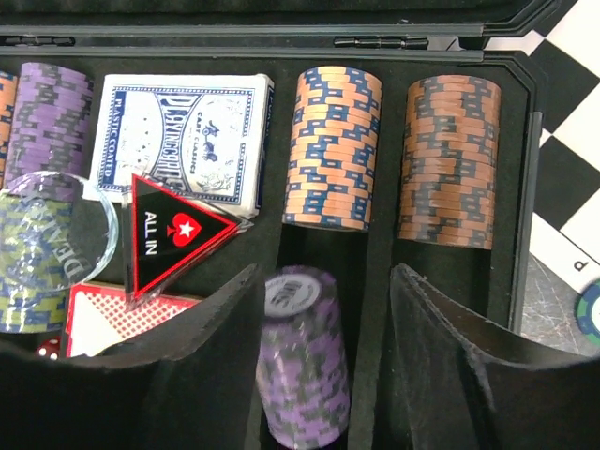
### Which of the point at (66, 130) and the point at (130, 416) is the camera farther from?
The point at (66, 130)

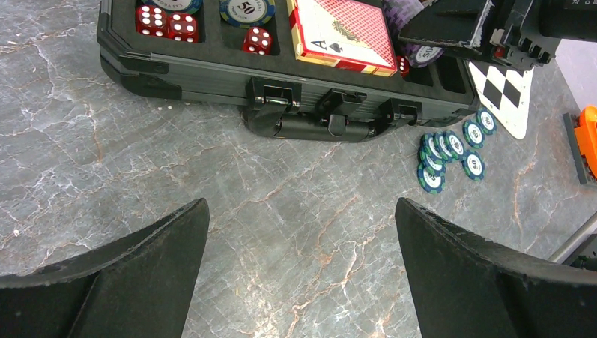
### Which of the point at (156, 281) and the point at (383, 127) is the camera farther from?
The point at (383, 127)

